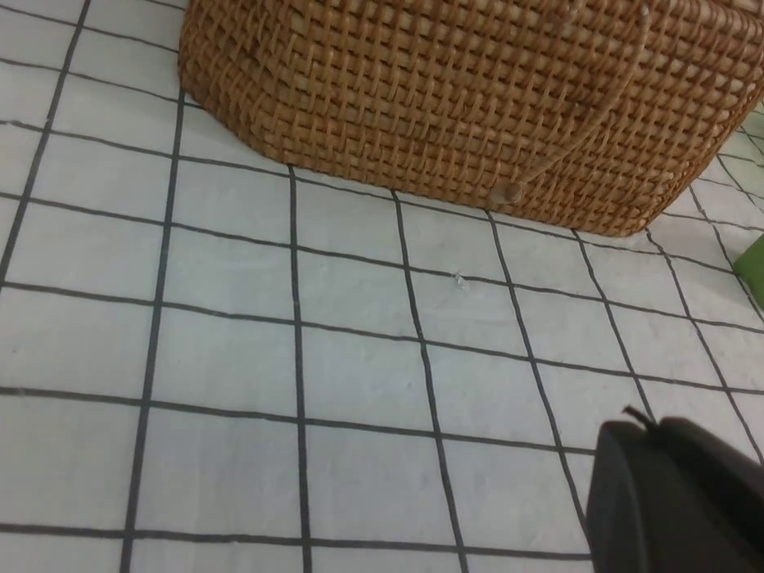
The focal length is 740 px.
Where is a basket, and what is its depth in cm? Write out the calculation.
Location: (485, 106)
Opposite edges: (205, 110), (749, 110)
Apparent size = 749 − 205 = 544 px
Actual size ≈ 23.0 cm
Depth = focal length × actual size ÷ apparent size = 740 × 23.0 ÷ 544 = 31.3 cm
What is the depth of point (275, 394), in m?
0.237
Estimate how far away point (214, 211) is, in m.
0.287
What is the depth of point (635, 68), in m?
0.284
